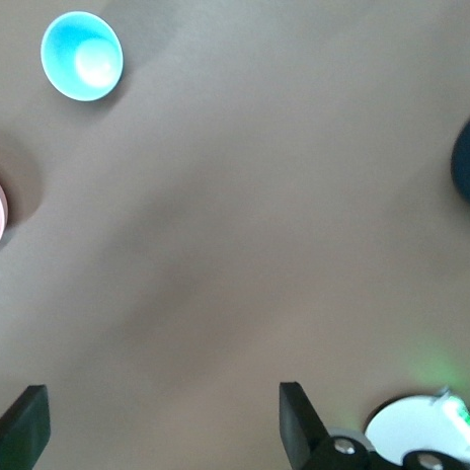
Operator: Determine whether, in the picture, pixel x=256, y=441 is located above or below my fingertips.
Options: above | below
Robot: below
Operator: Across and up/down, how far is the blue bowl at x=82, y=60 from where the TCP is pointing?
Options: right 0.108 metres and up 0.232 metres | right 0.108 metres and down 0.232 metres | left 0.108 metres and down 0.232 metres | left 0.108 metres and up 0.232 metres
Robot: left 0.108 metres and up 0.232 metres
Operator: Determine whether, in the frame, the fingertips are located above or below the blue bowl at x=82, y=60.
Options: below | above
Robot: below
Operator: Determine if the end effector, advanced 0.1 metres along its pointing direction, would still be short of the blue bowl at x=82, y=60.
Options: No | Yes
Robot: Yes
